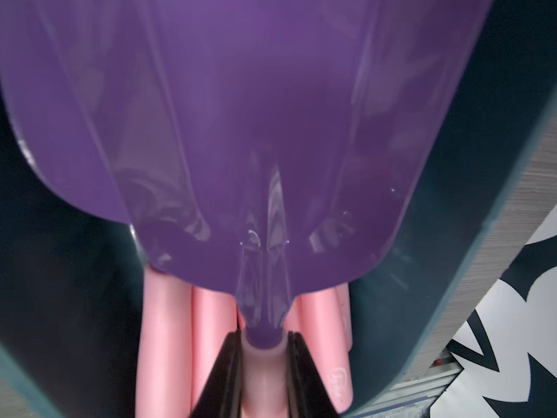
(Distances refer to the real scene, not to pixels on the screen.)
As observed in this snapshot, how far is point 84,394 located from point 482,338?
0.492 metres

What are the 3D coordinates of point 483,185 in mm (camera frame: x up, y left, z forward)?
(8, -75, 90)

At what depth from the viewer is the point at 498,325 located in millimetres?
353

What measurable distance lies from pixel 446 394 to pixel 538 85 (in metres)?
0.526

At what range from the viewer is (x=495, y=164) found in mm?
85

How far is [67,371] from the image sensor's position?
0.080 m

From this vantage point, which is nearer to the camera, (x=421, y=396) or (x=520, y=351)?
(x=520, y=351)

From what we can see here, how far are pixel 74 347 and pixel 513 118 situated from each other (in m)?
0.169

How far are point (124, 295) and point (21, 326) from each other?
0.205 feet

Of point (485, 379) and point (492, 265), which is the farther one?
point (485, 379)

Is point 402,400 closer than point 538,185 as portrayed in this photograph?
No

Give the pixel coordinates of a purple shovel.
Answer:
(236, 108)

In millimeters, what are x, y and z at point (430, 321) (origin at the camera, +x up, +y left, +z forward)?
(-52, -75, 119)

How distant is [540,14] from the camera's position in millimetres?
68

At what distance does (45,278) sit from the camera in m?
0.073

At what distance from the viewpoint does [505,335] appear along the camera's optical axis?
1.131 feet

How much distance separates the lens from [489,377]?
1.189ft

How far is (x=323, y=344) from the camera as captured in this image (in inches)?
4.92
